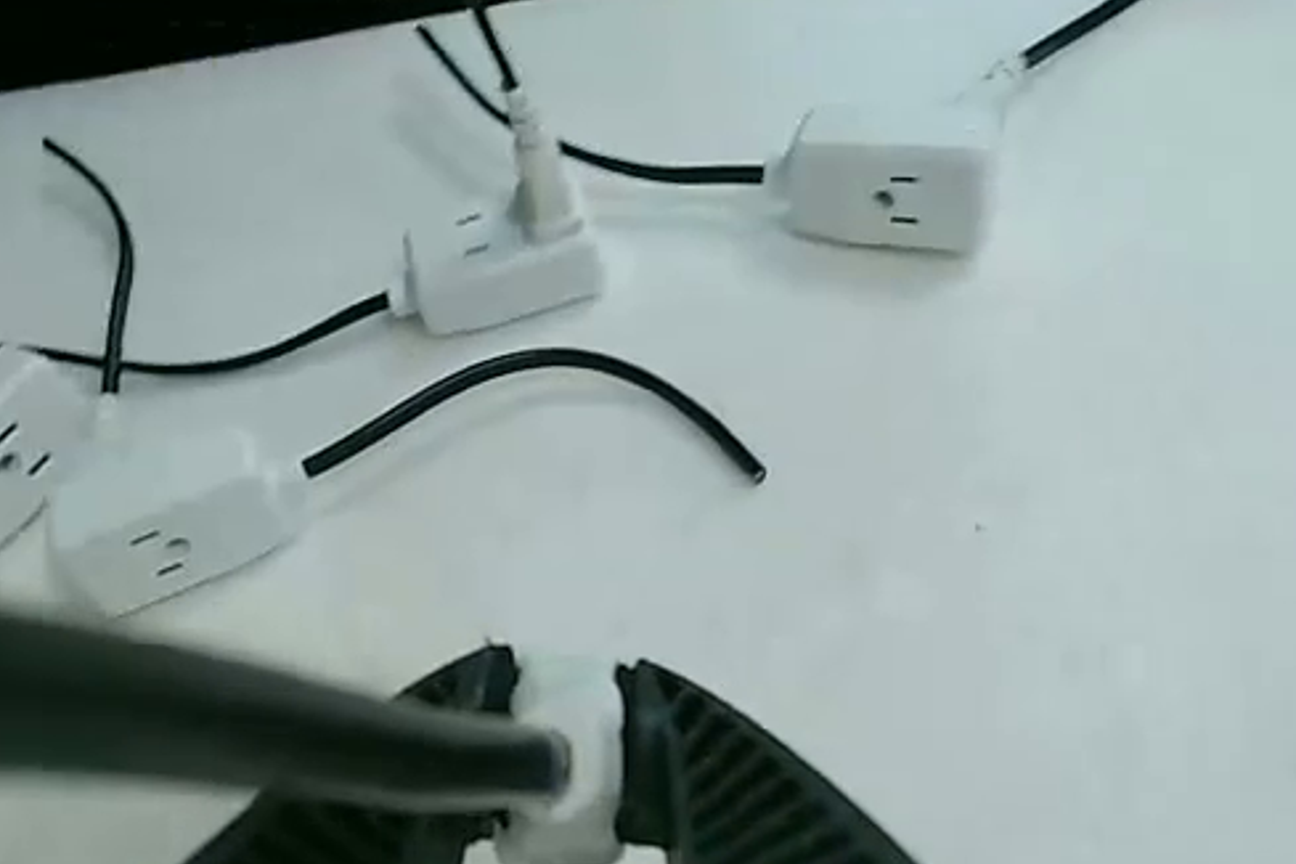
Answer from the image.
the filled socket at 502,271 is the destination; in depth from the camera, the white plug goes farther
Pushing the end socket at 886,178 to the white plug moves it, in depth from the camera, closer
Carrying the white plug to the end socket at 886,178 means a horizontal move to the right in the frame.
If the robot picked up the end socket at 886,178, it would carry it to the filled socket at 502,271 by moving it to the left in the frame.
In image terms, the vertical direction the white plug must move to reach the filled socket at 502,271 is up.
